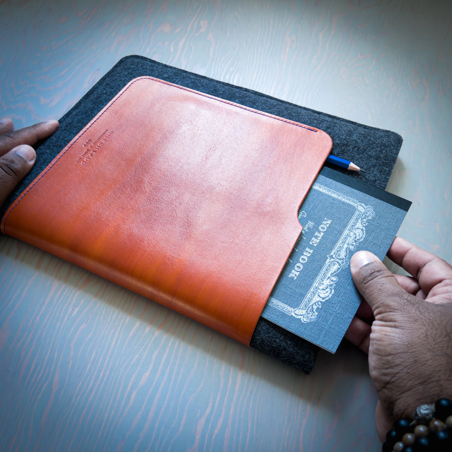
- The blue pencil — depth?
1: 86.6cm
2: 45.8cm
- 2
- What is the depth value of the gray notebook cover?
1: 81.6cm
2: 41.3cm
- 2
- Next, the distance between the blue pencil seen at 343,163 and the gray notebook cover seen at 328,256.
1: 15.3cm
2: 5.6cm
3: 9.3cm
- 3
